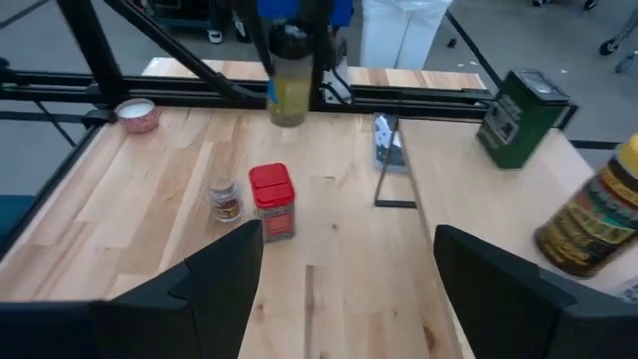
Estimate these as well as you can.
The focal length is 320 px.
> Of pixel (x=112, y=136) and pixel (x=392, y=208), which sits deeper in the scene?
Of the two, pixel (x=112, y=136) and pixel (x=392, y=208), the farther is pixel (x=112, y=136).
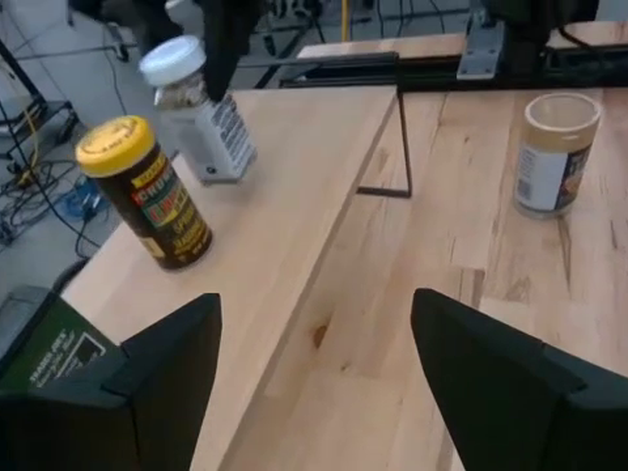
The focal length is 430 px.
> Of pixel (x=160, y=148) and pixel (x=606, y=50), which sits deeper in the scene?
Of the two, pixel (x=160, y=148) and pixel (x=606, y=50), the farther is pixel (x=606, y=50).
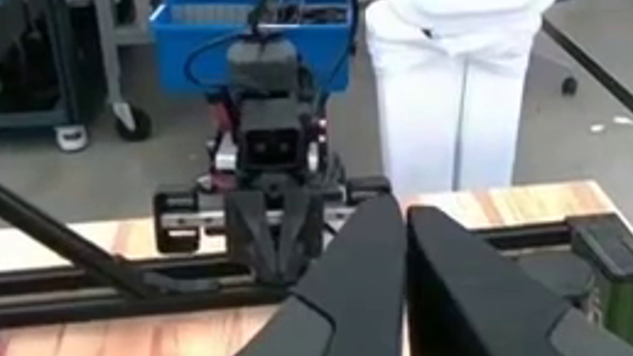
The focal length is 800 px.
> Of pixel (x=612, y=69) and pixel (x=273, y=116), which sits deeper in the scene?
Of the two, pixel (x=612, y=69) and pixel (x=273, y=116), the farther is pixel (x=612, y=69).
